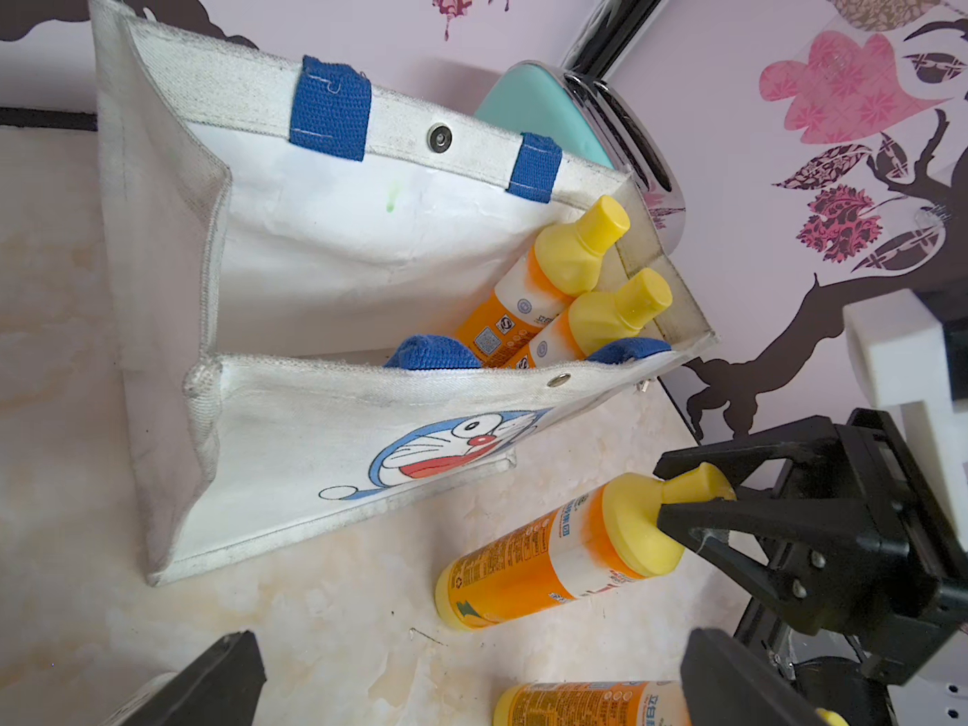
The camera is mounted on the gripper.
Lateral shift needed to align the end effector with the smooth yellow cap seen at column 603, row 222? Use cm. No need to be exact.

right: 9

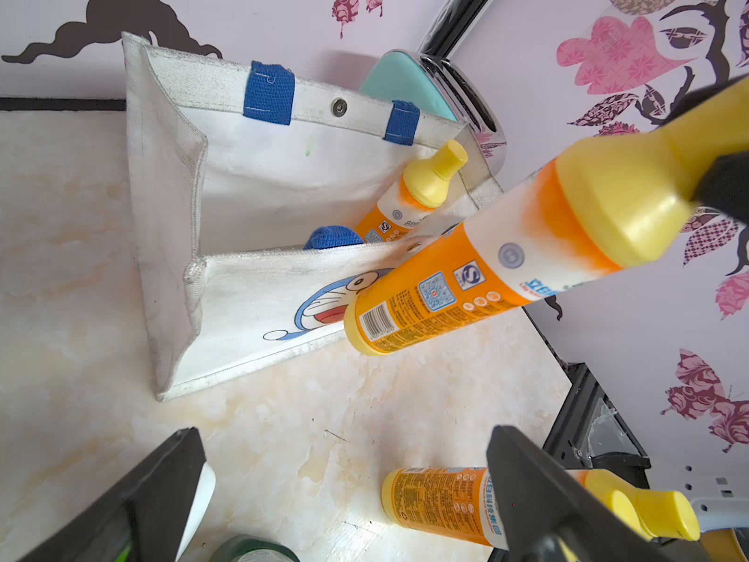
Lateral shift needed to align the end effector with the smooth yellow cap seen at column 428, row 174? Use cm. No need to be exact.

right: 9

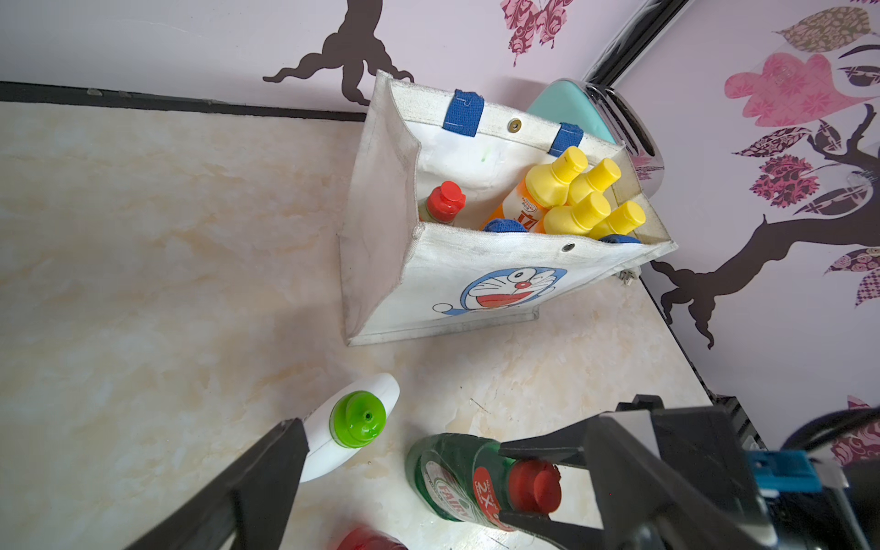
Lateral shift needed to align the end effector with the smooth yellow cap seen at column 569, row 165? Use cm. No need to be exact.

right: 13

